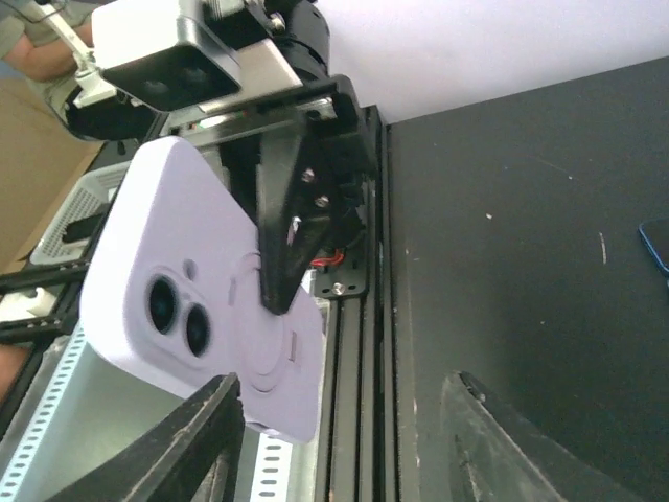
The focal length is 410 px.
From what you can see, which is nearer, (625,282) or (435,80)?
(625,282)

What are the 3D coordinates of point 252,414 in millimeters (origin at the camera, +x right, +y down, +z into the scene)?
(-29, 61, 153)

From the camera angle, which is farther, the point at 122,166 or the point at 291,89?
the point at 122,166

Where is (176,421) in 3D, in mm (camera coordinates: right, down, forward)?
(-26, 28, 68)

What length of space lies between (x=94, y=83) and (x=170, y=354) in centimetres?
142.0

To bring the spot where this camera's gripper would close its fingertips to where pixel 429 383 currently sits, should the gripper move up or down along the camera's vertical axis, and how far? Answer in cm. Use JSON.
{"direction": "down", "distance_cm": 10.3}

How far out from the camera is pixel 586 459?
34.1 centimetres

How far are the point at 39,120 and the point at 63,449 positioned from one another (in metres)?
3.300

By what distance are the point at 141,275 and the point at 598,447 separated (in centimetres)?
39.9

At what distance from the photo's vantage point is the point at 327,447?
0.422m

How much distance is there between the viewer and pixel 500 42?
65.8 centimetres

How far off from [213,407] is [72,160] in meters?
3.776

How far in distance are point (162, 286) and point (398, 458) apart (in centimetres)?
36.1

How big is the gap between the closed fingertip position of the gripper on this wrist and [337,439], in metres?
0.365

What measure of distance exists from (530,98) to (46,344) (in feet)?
2.867

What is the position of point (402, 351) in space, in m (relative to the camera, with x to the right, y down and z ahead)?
(0.081, 0.112, 0.459)

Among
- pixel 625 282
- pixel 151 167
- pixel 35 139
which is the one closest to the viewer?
pixel 151 167

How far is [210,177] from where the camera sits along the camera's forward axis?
0.142 meters

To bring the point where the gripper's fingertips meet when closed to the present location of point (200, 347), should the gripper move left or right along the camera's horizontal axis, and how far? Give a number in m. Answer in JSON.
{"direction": "left", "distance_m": 0.043}

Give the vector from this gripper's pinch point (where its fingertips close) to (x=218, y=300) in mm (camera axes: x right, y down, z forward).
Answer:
(-40, -17, 42)

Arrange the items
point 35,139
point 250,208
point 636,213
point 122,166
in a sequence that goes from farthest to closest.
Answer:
point 35,139 → point 122,166 → point 636,213 → point 250,208

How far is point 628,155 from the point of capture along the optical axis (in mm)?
508

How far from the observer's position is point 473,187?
56.3cm

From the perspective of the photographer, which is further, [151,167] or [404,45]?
[404,45]

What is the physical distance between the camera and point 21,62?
1276 millimetres

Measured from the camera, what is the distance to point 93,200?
128.9cm

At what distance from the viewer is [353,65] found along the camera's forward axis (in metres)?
0.713
